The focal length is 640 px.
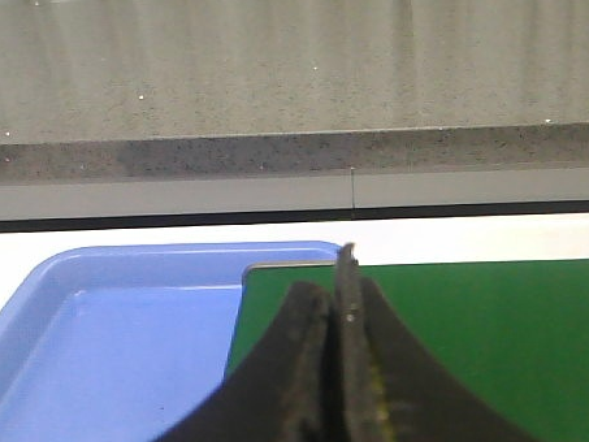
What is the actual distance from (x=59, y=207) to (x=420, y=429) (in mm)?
615

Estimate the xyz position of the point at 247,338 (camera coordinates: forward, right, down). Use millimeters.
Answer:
(388, -27, 70)

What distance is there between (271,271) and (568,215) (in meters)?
0.316

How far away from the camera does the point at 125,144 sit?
23.32 inches

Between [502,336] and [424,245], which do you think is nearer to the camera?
[502,336]

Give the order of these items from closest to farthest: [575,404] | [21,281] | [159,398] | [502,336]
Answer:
[575,404] < [502,336] < [159,398] < [21,281]

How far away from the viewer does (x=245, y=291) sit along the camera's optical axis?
0.424 meters

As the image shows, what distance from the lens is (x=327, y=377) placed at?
0.096 metres

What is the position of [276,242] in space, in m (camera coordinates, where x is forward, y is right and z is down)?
(0.543, -0.015, 0.018)

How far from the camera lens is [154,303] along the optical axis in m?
0.527

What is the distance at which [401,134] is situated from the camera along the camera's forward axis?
1.871 feet

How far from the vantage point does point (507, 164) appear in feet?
1.903

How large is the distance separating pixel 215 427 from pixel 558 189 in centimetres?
58.5

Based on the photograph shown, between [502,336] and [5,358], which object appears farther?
[5,358]

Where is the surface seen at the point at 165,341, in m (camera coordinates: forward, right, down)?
(0.487, -0.095, 0.088)

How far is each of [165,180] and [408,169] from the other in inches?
9.07

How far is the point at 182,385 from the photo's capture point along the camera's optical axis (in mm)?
446

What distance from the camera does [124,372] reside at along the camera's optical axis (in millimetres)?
463

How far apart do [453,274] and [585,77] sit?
35.3 centimetres

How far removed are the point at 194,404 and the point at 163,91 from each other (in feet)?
1.258

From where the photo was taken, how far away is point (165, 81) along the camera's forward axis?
0.731m

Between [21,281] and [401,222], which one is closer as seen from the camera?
[21,281]

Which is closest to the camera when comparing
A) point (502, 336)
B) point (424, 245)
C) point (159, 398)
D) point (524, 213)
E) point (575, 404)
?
point (575, 404)
